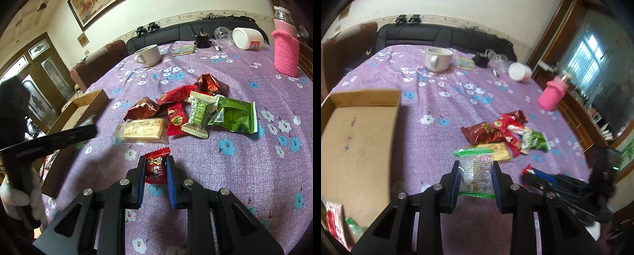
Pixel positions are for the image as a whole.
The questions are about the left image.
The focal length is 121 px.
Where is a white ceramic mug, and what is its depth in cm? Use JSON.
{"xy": [148, 56], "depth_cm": 34.5}
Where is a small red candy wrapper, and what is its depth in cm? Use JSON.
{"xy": [156, 168], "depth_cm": 11.0}
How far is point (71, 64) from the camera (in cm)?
233.0
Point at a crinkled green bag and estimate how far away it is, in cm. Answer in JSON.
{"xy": [235, 117], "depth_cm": 12.0}
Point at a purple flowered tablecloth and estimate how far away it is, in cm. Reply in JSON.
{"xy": [244, 167], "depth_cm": 9.8}
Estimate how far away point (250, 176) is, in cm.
8.9
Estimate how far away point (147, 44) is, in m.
1.268
